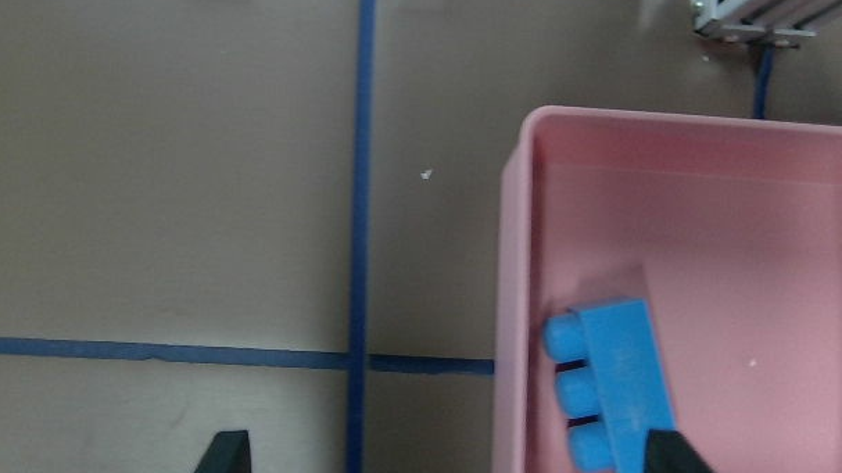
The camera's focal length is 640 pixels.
need to line the fingers up with the blue block, which way, left or right?
Answer: That's right.
Give the along-axis distance from the fingertip plane to the blue block.
Answer: Around 191mm to go.
